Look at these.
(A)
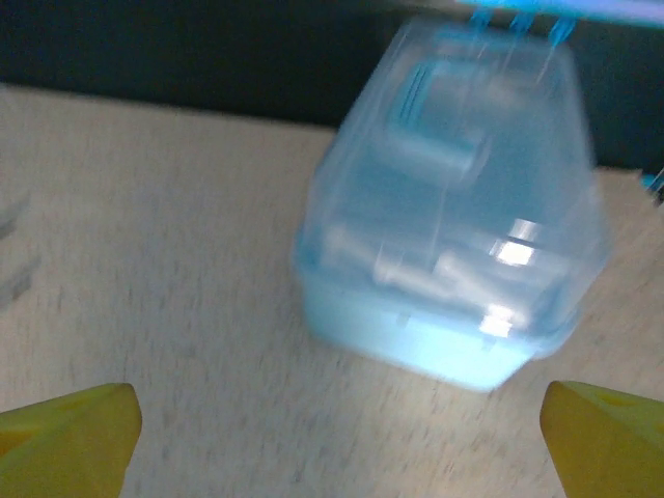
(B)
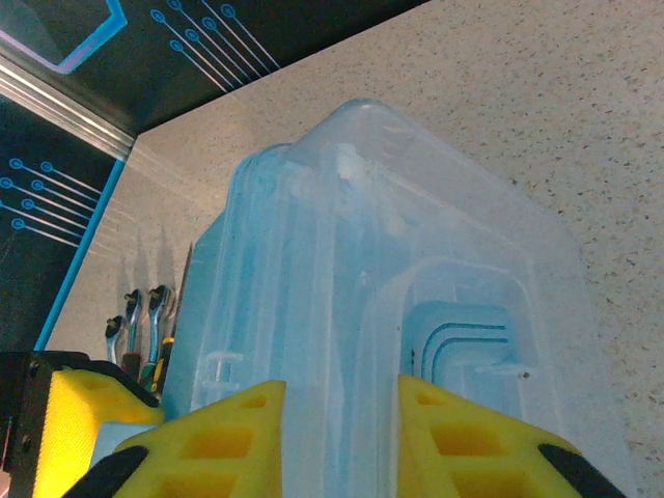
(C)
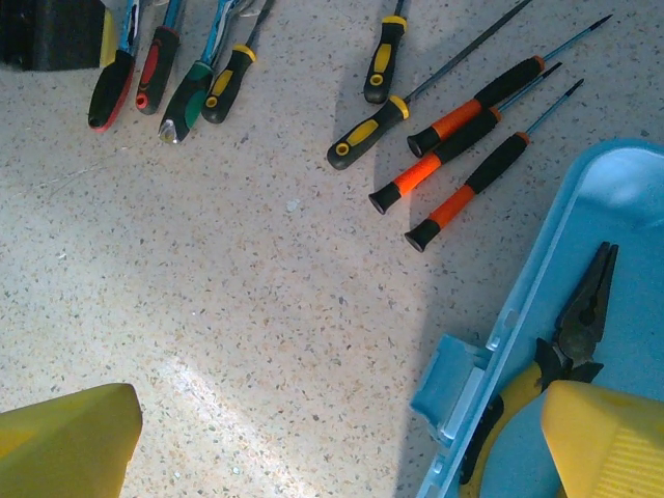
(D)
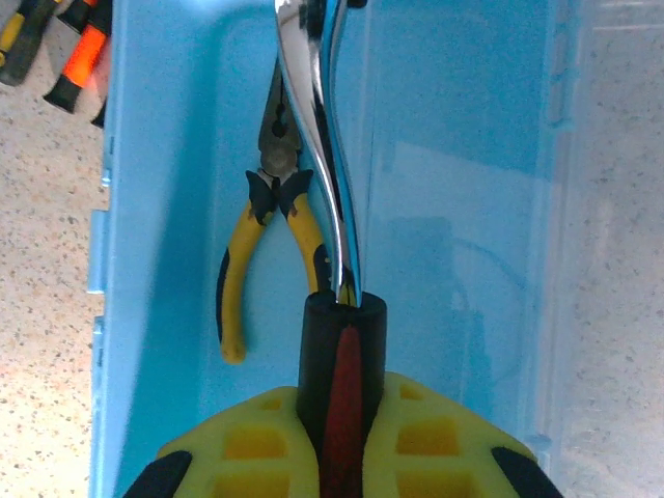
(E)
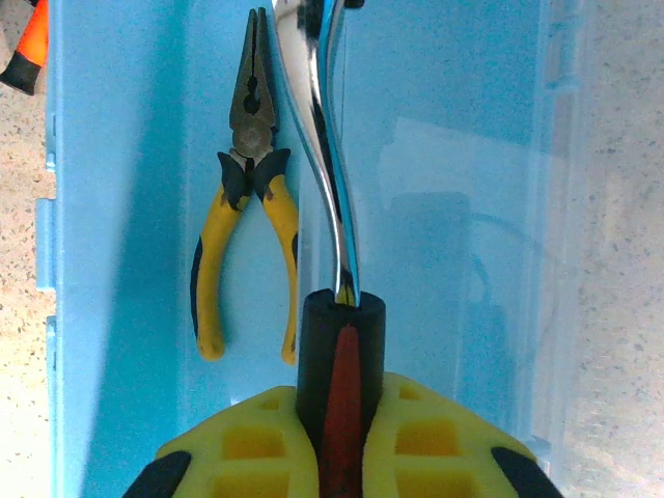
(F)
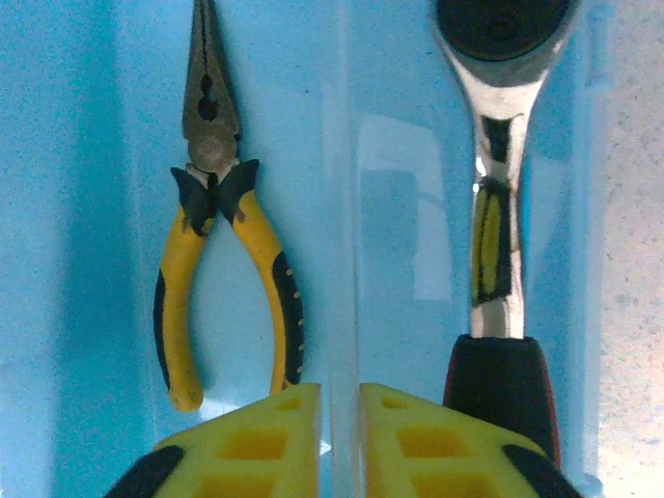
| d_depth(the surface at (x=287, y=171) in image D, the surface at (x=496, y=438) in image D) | 13.4 cm |
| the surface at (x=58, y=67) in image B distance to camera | 63.6 cm |
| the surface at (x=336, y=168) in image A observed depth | 23.0 cm |
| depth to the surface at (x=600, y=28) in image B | 26.7 cm |
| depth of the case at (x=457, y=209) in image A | 21.4 cm |
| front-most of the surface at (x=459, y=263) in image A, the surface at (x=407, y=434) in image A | the surface at (x=459, y=263) in image A |
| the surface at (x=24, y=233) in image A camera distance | 31.9 cm |
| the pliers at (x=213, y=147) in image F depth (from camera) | 15.7 cm |
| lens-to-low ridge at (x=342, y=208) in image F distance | 16.4 cm |
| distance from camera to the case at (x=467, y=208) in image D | 19.5 cm |
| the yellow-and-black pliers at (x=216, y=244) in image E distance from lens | 18.8 cm |
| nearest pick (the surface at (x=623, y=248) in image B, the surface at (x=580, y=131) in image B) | the surface at (x=623, y=248) in image B |
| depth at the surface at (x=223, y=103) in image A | 45.6 cm |
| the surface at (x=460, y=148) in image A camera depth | 23.6 cm |
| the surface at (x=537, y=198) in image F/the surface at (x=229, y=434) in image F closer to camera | the surface at (x=229, y=434) in image F |
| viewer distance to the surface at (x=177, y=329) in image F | 16.6 cm |
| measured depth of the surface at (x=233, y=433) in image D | 6.8 cm |
